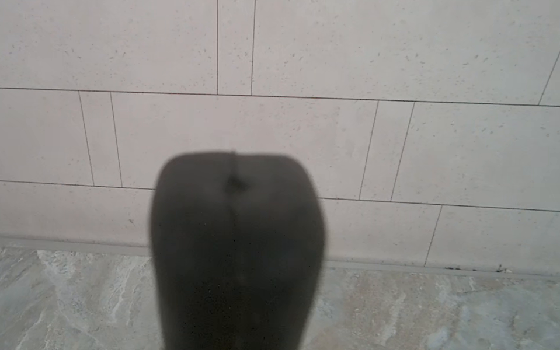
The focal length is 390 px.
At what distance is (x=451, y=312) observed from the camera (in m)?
0.475

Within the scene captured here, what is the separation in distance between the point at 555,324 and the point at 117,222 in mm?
510

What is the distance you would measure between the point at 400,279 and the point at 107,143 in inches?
14.98

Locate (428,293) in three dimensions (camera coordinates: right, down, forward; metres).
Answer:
(0.162, 0.124, 0.493)

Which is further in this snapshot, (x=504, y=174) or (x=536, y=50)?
(x=504, y=174)

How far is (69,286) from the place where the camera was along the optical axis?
17.08 inches

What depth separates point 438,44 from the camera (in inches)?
16.36

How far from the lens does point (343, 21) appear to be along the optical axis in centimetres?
39.6

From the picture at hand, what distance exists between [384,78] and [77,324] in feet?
1.327

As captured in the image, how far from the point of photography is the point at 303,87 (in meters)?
0.429

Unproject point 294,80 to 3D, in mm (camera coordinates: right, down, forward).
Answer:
(12, -94, 424)

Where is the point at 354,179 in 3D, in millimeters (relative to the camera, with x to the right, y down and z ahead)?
(84, 5, 492)

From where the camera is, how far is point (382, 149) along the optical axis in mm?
472

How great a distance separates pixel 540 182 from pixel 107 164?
507 mm

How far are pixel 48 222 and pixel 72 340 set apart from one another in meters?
0.181

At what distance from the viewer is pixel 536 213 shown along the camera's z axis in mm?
527

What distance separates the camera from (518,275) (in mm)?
556

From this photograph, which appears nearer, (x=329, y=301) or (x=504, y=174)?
(x=329, y=301)

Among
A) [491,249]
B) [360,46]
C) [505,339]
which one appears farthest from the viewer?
[491,249]

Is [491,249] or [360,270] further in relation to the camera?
[491,249]

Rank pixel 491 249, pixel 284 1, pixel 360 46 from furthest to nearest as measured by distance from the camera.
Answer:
pixel 491 249 > pixel 360 46 > pixel 284 1

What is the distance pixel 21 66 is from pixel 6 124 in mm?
77

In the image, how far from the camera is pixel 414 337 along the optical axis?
445 millimetres
